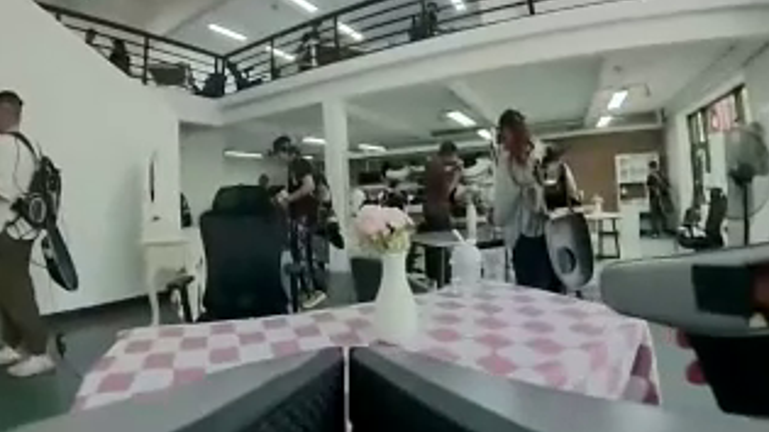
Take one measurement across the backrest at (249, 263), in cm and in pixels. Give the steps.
True span: about 40.7 cm
Edges: (207, 265), (280, 262)
Span in pixels = sqrt((280 - 207)^2 + (265 - 262)^2) = 73 px
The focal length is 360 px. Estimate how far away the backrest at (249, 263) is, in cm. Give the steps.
Depth = focal length * true span / span in pixels = 360 * 40.7 / 73 = 200.7 cm
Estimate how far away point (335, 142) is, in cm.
461.2
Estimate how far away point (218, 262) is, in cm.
192.3
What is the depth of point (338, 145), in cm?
459.8
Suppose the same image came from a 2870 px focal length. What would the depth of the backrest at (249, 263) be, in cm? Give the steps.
Depth = focal length * true span / span in pixels = 2870 * 40.7 / 73 = 1600.1 cm
